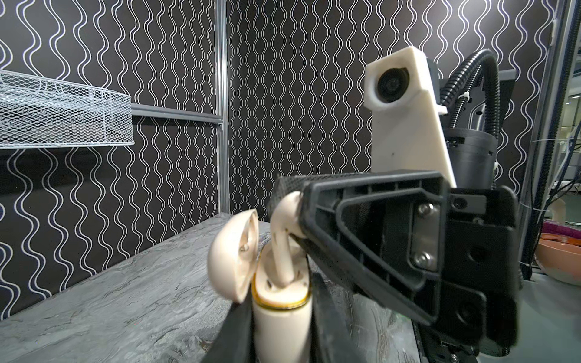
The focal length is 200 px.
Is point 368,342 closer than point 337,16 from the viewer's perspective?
Yes

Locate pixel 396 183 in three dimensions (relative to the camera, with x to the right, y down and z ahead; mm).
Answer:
(50, 6, 92)

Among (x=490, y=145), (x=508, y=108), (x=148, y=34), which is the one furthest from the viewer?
(x=148, y=34)

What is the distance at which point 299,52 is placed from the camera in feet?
2.419

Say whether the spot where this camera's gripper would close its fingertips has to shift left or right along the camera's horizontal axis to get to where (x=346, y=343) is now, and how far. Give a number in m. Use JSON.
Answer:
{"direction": "right", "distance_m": 0.018}

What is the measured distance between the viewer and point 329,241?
0.226 feet

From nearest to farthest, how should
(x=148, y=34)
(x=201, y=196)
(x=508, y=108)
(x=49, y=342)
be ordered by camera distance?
(x=49, y=342), (x=508, y=108), (x=148, y=34), (x=201, y=196)

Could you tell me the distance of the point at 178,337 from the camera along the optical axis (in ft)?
1.171

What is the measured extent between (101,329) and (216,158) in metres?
0.642

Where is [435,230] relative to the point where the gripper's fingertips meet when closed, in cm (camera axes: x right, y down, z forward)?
(7.1, -2.4, 0.1)

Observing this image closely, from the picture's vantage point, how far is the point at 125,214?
59.5 cm

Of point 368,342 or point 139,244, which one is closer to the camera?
point 368,342

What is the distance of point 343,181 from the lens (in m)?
0.076

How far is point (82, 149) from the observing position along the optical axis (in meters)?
0.500

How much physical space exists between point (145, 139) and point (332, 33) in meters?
0.687

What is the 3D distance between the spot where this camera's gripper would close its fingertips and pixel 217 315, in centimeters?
40.0

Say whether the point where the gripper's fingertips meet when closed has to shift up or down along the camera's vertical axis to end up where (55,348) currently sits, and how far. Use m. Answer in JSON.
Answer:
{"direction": "down", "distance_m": 0.223}

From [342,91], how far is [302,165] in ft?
0.927

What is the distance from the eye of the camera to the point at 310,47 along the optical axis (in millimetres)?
717

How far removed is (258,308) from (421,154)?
4.82 inches

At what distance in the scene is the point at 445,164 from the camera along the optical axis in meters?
0.119

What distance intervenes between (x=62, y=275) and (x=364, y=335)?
0.679 meters

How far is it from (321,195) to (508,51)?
777 mm

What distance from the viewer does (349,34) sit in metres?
0.659

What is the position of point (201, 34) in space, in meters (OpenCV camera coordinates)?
(-0.330, -0.492, 0.795)

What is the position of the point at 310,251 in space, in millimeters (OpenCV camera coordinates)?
(10, 30, 80)
